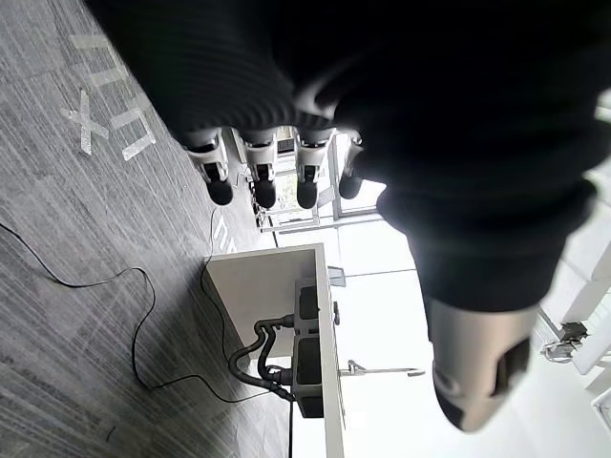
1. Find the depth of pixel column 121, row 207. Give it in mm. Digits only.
1134
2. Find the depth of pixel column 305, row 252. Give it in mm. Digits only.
1722
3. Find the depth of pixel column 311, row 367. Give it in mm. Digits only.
1252
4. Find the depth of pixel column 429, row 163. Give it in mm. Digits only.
55
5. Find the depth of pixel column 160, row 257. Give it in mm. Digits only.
1348
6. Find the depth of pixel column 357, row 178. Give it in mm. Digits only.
143
